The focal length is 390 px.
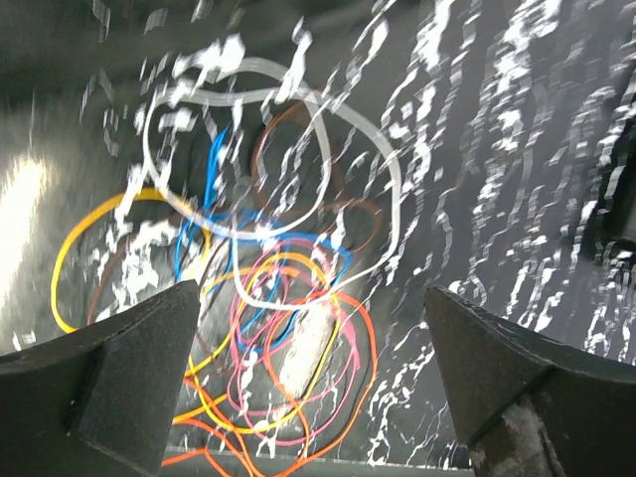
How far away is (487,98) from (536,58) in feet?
0.288

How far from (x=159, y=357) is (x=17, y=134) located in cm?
19.5

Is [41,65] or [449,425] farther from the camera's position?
[449,425]

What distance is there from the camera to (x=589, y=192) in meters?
0.493

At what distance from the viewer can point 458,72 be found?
1.198 feet

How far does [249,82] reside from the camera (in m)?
0.277

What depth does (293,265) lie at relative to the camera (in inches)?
12.34

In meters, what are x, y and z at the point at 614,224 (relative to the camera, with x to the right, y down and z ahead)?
(0.388, -0.024, 0.503)

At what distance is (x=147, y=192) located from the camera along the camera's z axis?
0.842 feet

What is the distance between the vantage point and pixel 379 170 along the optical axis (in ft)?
1.111

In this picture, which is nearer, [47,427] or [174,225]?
[47,427]

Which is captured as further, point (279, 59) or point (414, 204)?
point (414, 204)

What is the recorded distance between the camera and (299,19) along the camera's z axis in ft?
0.944

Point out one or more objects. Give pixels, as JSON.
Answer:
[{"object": "cables", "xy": [268, 298]}]

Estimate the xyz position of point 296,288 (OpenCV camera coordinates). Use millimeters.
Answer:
(-19, 38, 318)

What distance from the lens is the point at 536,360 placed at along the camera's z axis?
7.8cm

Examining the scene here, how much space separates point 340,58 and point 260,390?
276mm

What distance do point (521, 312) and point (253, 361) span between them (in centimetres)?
33.1
